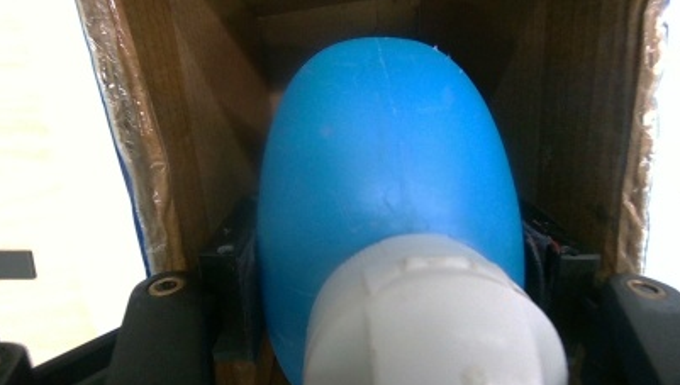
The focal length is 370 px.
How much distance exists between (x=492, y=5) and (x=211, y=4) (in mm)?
93

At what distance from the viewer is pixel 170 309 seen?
2.45 inches

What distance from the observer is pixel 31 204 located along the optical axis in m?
0.25

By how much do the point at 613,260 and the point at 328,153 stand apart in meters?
0.06

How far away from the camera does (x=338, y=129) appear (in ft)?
0.24

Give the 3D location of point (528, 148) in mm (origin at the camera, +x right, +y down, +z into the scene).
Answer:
(52, -12, 101)

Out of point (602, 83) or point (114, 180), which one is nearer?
point (602, 83)

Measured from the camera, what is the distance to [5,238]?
25.2 cm

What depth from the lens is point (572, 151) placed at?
85mm

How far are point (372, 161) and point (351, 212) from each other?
0.01 metres

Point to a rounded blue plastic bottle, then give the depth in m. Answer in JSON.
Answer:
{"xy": [392, 148], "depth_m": 0.072}

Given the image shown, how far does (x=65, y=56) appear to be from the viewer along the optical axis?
0.22m

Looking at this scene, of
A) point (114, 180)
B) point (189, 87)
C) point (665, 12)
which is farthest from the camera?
point (114, 180)

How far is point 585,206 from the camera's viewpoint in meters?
0.07

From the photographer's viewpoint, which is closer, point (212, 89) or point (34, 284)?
point (212, 89)

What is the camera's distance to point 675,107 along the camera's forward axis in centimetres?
22.5

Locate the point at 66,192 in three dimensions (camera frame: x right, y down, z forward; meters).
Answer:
(-0.180, 0.000, 0.243)

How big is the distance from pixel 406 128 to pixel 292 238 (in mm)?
32

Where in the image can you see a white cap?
(434,326)
